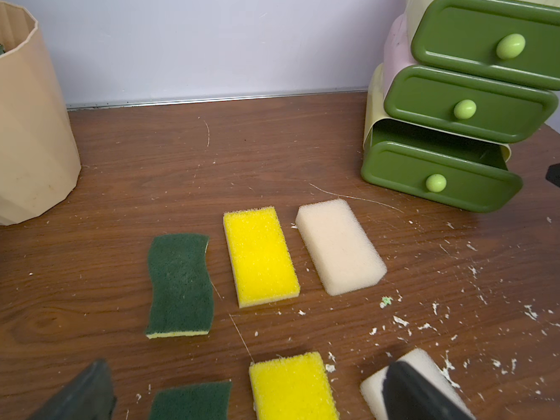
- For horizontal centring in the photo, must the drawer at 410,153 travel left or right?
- Left
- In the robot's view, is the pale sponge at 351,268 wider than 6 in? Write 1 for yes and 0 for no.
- 0
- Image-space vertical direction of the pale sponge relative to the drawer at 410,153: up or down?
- Down
